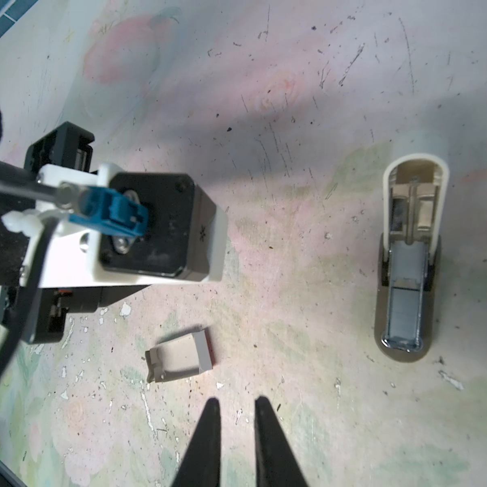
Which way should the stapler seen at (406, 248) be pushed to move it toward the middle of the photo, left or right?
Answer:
left
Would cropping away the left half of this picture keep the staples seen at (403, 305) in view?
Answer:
yes
